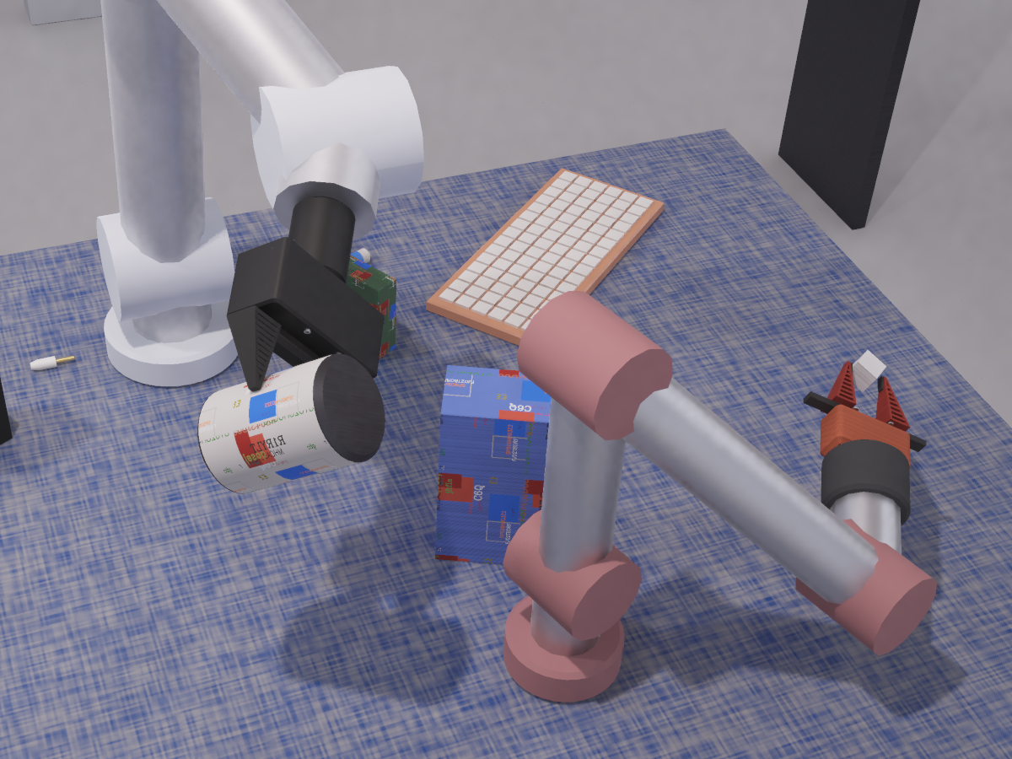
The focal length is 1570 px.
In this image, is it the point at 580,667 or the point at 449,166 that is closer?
the point at 580,667

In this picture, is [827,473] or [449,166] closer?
[827,473]

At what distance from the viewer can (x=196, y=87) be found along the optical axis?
129.9cm

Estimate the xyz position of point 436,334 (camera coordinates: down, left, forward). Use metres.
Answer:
(-0.045, 0.070, 1.571)

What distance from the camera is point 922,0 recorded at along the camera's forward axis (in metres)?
4.347

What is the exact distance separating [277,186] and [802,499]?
44.6 cm

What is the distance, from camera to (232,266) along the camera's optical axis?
1443 mm

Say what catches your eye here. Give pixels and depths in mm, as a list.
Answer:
- block (866, 370): 1332 mm
- box (488, 461): 1259 mm

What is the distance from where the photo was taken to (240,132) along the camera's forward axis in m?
3.623

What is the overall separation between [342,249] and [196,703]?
1.225ft

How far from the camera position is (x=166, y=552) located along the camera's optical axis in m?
1.325

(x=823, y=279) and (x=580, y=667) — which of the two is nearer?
(x=580, y=667)

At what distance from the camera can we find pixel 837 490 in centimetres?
123.5

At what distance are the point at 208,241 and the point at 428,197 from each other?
38.4cm

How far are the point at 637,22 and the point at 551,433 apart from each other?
323.2 centimetres

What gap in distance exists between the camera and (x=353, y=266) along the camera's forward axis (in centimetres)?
150.8

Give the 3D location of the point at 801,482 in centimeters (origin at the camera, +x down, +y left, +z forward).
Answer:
(9.5, -27.1, 143.4)

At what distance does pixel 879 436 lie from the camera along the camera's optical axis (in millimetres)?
1283
